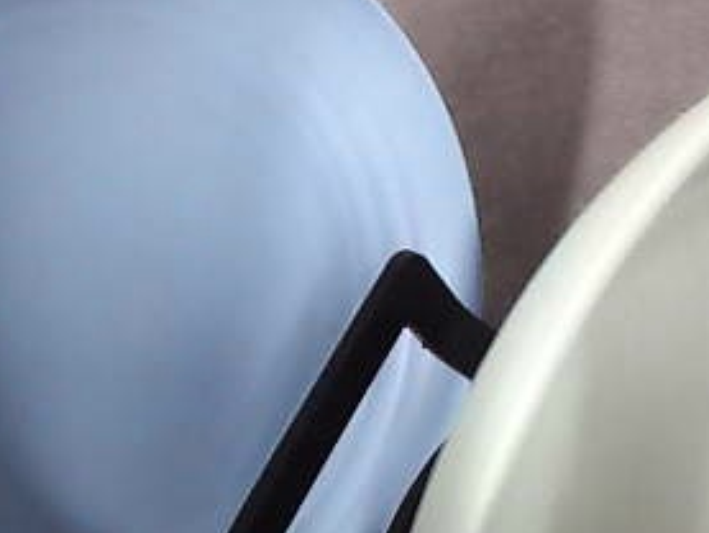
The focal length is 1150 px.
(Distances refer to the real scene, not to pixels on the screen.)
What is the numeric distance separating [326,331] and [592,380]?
166 millimetres

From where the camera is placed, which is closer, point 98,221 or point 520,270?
point 98,221

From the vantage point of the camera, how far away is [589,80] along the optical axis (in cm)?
39.6

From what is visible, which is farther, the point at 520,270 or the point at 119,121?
the point at 520,270

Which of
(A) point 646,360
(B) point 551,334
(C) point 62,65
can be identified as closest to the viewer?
(B) point 551,334

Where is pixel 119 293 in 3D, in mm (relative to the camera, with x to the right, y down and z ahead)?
(-60, 7, 291)

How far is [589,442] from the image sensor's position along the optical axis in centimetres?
16.2

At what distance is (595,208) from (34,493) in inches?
7.23

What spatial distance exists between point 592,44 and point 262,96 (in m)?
0.147

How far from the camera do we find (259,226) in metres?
0.311

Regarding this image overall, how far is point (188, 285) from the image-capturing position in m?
0.302

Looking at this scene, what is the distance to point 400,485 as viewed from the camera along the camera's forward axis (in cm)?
32.1

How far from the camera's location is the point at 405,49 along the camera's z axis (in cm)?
30.7

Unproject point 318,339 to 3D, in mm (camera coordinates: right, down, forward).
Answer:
(-10, 20, 321)

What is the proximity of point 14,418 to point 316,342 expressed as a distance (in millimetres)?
86

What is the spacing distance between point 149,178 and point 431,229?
7.8 cm

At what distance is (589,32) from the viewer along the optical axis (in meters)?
0.406

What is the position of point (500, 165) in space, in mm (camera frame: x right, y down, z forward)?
(48, -33, 392)

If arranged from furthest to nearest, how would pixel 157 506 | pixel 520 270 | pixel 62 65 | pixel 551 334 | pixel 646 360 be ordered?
pixel 520 270 > pixel 157 506 > pixel 62 65 > pixel 646 360 > pixel 551 334

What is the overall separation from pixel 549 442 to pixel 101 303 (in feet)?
0.534

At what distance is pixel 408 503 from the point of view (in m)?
0.315

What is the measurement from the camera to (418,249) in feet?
1.043
